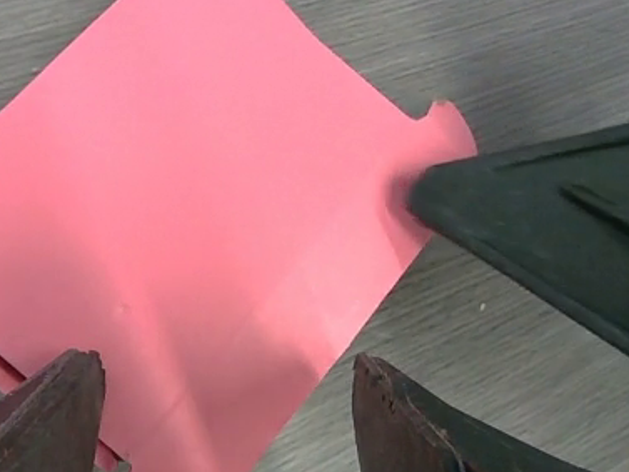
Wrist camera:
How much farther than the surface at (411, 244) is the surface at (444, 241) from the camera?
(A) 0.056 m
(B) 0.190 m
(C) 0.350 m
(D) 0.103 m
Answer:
(A)
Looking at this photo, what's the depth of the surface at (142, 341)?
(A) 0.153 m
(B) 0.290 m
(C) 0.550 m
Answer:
(A)
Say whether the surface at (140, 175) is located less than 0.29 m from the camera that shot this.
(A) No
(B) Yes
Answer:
(B)
